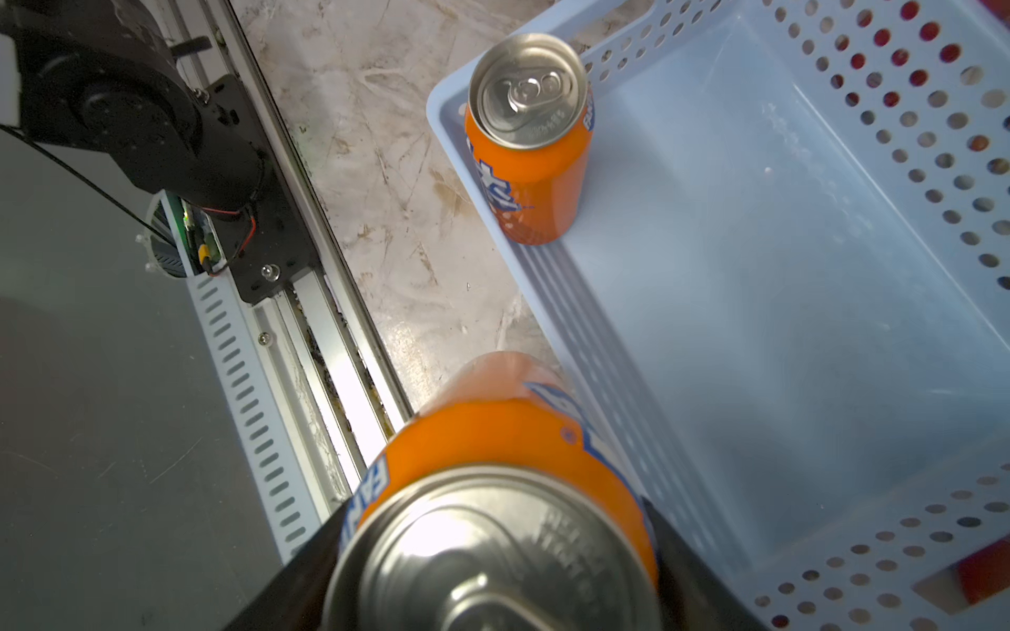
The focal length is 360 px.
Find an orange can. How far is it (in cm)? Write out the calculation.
Position in the image: (531, 114)
Edges: (465, 129), (589, 146)
Size in pixels = √((589 − 465)² + (146 − 129)²) = 125 px
Physical size ≈ 5.9 cm
Distance = focal length × physical size ÷ size in pixels = 360 × 5.9 ÷ 125 = 17.0 cm
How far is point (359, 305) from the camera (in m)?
0.29
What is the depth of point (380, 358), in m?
0.28
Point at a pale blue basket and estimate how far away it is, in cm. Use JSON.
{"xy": [769, 290], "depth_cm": 23.9}
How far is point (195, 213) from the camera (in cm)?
31.3
